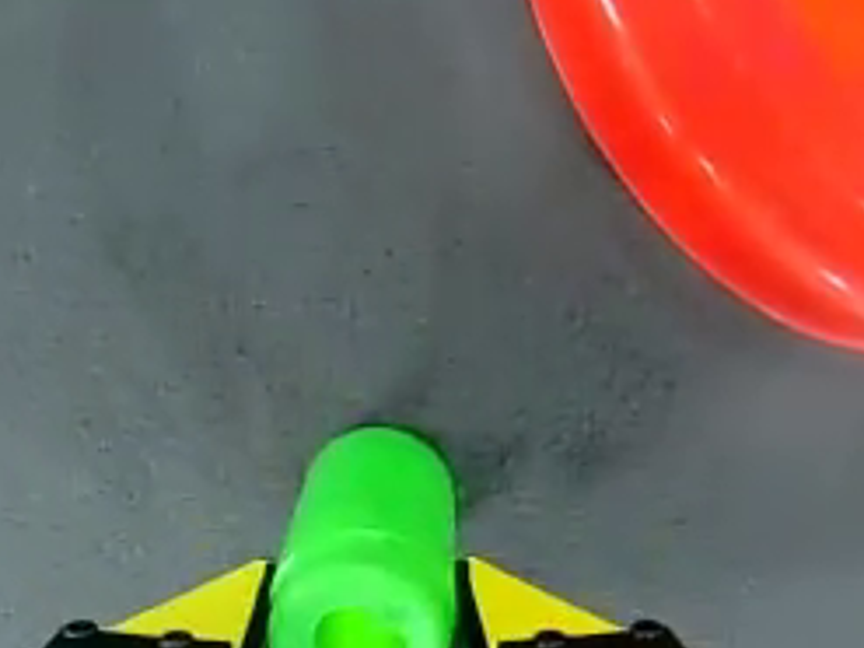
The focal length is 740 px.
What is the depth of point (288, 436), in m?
0.13
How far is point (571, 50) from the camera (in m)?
0.12
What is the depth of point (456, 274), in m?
0.13
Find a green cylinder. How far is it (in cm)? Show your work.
Location: (369, 562)
Endpoints: (278, 568), (453, 573)
Apparent size = √((453 - 278)² + (573 - 568)²) = 175 px
Physical size ≈ 2.1 cm
Depth = focal length × physical size / apparent size = 740 × 2.1 / 175 = 8.9 cm
